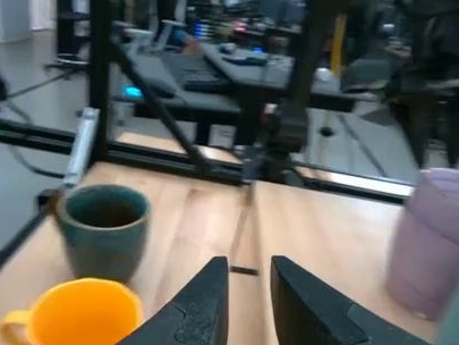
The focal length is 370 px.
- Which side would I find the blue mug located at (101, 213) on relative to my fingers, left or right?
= left
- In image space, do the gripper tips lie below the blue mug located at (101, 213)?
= yes
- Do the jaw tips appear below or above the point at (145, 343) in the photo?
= above
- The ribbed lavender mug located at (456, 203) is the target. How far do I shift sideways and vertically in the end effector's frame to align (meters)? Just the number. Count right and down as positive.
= [0.148, 0.028]
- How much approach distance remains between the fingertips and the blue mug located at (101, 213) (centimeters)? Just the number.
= 33.0
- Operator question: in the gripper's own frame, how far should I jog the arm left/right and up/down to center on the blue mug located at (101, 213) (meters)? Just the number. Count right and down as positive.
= [-0.157, 0.113]
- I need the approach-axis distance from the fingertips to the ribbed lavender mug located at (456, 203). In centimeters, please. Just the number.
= 13.3
